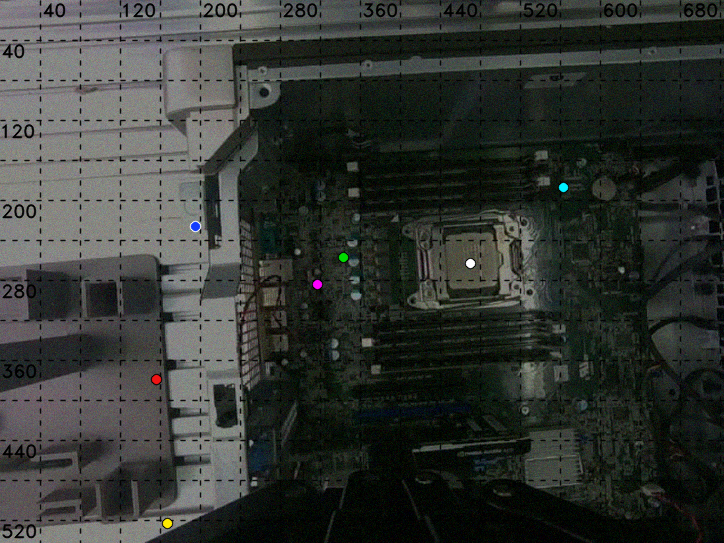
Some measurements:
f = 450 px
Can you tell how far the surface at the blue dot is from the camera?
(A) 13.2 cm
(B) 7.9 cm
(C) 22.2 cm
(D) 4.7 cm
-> (C) 22.2 cm
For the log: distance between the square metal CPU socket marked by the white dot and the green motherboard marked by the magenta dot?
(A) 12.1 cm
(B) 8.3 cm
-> (A) 12.1 cm
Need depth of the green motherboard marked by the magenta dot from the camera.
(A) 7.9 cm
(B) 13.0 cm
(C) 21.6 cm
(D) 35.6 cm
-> (D) 35.6 cm
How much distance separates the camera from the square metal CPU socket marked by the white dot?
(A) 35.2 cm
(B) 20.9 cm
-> (A) 35.2 cm
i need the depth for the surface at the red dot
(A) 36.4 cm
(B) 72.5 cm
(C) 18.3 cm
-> (A) 36.4 cm
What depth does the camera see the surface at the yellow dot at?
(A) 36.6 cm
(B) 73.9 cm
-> (A) 36.6 cm
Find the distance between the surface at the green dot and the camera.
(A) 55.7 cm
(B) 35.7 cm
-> (B) 35.7 cm
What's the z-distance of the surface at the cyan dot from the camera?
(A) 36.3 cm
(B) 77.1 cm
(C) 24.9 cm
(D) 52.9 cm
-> (A) 36.3 cm
